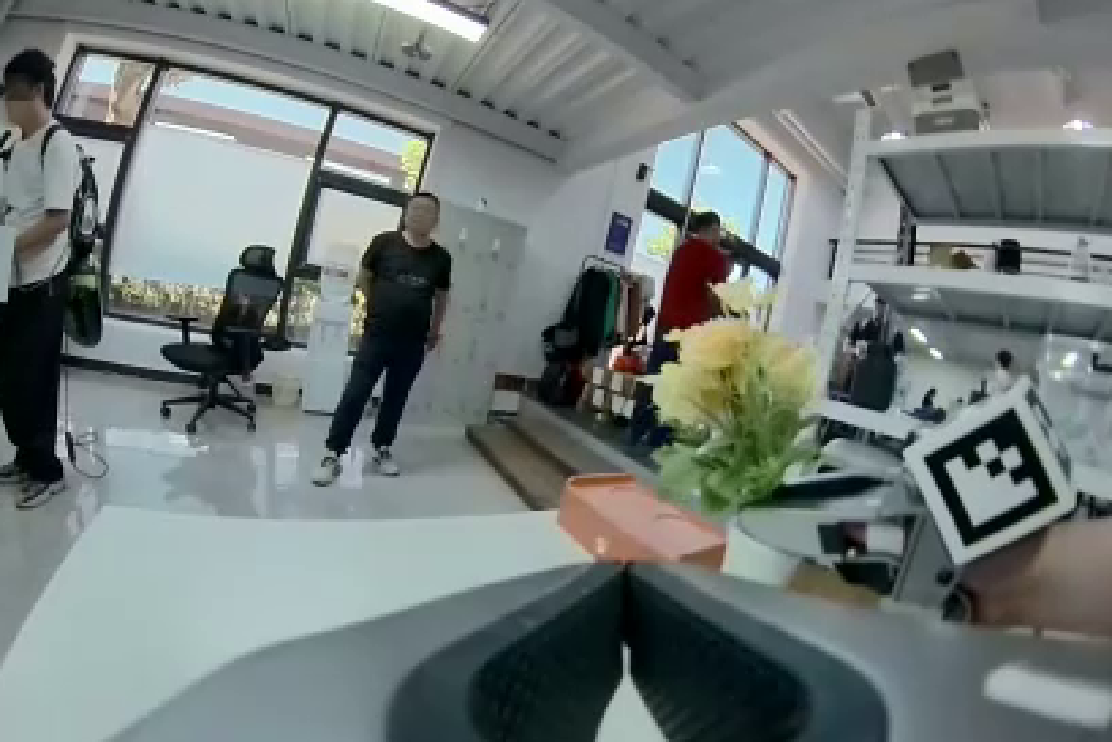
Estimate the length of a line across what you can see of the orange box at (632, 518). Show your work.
Actual size ≈ 22.4 cm
Edges: (558, 514), (707, 524)
Apparent size = √((707 - 558)² + (524 - 514)²) = 149 px
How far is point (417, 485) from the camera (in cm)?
211.2
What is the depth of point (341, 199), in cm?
302.7
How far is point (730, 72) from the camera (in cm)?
217.3
